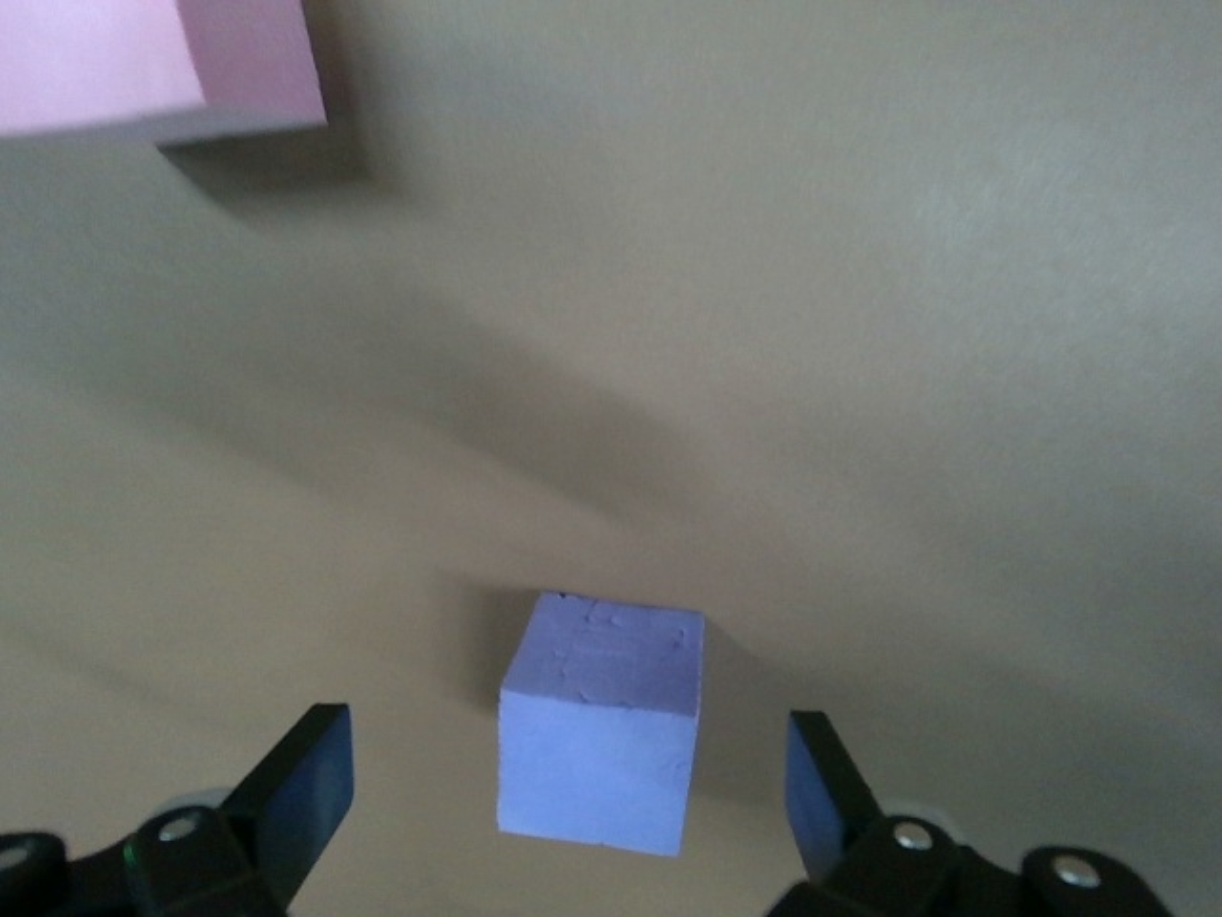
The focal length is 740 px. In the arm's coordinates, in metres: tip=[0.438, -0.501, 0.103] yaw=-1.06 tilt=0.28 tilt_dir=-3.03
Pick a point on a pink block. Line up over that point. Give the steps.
Pink block: pixel (163, 71)
Going straight down, the gripper lands at: (620, 536)
Gap right in the picture ~ -0.097 m
Gap up in the picture ~ 0.145 m
Picture right, in the arm's axes = (cos(yaw), sin(yaw)) = (cos(-1.06), sin(-1.06)) = (0.489, -0.872)
Picture up, in the arm's axes = (-sin(yaw), cos(yaw)) = (0.872, 0.489)
Move = gap right * picture right + gap up * picture up = -0.097 * (0.489, -0.872) + 0.145 * (0.872, 0.489) = (0.079, 0.155) m
New position = tip + move = (0.438, -0.501) + (0.079, 0.155) = (0.517, -0.346) m
Distance to move = sqrt(0.079**2 + 0.155**2) = 0.174 m
Lined up already (within 0.02 m)? 0.174 >= 0.02, so no
